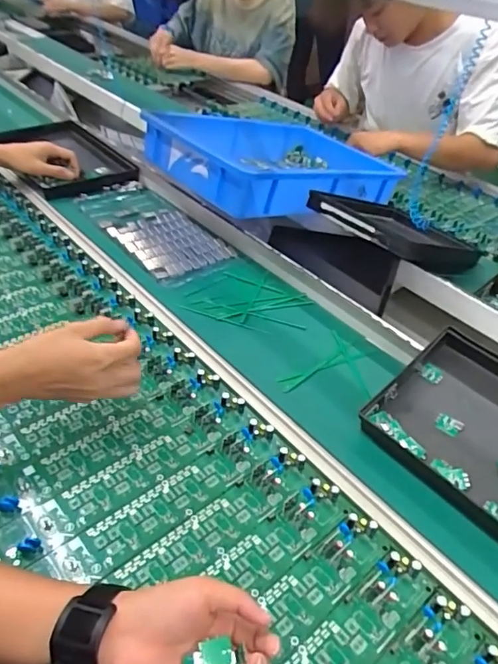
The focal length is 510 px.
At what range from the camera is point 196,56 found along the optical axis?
68.84 inches

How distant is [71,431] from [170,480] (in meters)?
0.126

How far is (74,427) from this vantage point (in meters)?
0.555

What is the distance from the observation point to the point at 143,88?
5.415ft

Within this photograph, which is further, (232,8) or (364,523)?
(232,8)

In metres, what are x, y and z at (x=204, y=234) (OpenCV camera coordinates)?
(-0.078, -0.171, 0.882)

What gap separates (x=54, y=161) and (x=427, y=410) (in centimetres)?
81.3

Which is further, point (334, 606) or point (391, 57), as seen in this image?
point (391, 57)

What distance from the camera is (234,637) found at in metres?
0.373

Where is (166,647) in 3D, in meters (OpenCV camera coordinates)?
(-0.056, 0.213, 0.342)

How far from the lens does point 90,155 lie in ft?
3.576

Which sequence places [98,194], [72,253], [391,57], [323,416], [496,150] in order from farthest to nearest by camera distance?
[391,57] → [496,150] → [98,194] → [72,253] → [323,416]

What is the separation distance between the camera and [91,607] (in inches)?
13.33

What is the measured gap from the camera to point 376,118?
1414 millimetres

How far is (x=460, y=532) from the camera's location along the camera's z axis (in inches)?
19.38

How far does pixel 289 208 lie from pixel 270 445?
1.384 ft

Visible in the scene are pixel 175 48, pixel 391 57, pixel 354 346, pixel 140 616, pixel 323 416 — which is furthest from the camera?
pixel 175 48

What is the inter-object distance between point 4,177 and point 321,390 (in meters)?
0.756

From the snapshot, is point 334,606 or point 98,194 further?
point 98,194

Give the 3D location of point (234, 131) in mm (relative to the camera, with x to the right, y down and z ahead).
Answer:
(-33, -439, 1111)

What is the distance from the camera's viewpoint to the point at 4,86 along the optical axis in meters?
1.396

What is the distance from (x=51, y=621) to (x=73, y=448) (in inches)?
8.22

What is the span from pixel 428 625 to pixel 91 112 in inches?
57.07
